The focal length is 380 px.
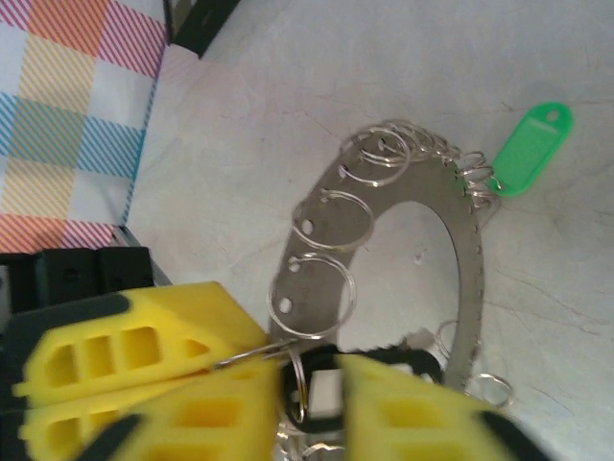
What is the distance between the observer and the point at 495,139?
196 mm

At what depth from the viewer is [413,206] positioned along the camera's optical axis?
0.753 feet

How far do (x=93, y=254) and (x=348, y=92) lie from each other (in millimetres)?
206

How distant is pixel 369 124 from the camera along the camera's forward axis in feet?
0.850

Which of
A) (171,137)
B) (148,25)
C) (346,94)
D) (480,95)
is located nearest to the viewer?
(480,95)

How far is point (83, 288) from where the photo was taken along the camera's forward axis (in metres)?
0.143

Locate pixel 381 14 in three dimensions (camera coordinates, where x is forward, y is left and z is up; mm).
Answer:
(261, -55, 151)

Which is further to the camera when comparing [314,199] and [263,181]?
[263,181]

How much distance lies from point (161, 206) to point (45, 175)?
0.216 m

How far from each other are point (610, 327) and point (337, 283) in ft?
0.426

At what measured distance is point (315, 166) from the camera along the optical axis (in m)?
0.296

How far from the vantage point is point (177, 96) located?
1.671 ft

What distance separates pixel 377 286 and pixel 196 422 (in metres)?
0.186

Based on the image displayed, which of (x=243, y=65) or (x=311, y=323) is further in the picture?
(x=243, y=65)

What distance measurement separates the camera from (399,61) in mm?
247

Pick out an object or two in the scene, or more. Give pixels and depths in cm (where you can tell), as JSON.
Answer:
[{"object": "black-headed key", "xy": [395, 355]}, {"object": "keyring", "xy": [469, 252]}, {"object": "green-headed key", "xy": [527, 148], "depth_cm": 18.0}]

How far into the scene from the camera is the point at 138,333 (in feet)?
0.329

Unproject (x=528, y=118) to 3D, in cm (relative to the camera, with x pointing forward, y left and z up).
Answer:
(18.2, -11.0, 5.5)
